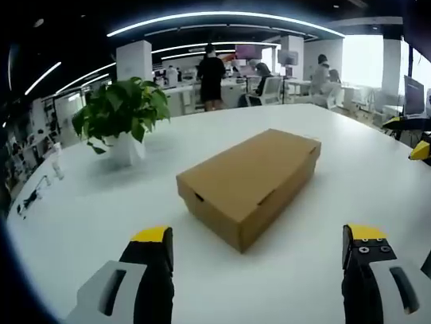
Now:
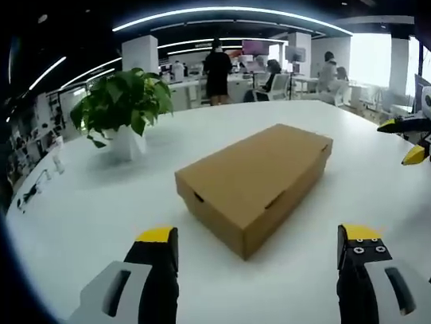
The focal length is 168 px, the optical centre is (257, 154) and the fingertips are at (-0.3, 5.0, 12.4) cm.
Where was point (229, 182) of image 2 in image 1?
[226, 183]
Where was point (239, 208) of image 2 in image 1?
[235, 204]
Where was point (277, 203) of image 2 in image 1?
[269, 200]
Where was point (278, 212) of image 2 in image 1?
[271, 209]
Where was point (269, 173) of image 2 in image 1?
[261, 174]
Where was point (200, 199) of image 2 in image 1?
[201, 198]
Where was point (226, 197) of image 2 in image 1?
[223, 196]
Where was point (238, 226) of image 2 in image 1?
[235, 220]
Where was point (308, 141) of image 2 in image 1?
[298, 144]
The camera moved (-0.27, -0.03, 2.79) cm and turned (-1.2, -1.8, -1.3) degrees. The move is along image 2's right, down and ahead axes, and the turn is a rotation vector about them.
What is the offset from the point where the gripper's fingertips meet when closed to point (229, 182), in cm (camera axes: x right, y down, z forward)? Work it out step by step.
Same point in image 1: (226, 183)
Lens distortion: small
Corrected for the turn = (226, 183) rotated by (1.2, 1.8, 1.3) degrees = (231, 179)
Parallax in y = 179 − 182 = -3 px, too small to triangulate
Estimated depth ≈ 23.1 cm
Right of the camera ≈ -4.0 cm
Down from the camera ≈ 4.0 cm
Offset = (right, down, depth) − fingertips = (-4.0, 4.0, 23.1) − (-0.3, 5.0, 12.4) = (-3.7, -1.0, 10.7) cm
Between the fingers? no
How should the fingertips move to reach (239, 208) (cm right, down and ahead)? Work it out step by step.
Same point in image 1: (235, 204)
Lens distortion: small
Corrected for the turn = (235, 204) rotated by (1.2, 1.8, 1.3) degrees = (239, 200)
Parallax in y = 200 − 208 = -8 px, too small to triangulate
Estimated depth ≈ 19.0 cm
Right of the camera ≈ -2.2 cm
Down from the camera ≈ 6.4 cm
Offset = (right, down, depth) − fingertips = (-2.2, 6.4, 19.0) − (-0.3, 5.0, 12.4) = (-1.9, 1.4, 6.6) cm
Between the fingers? no
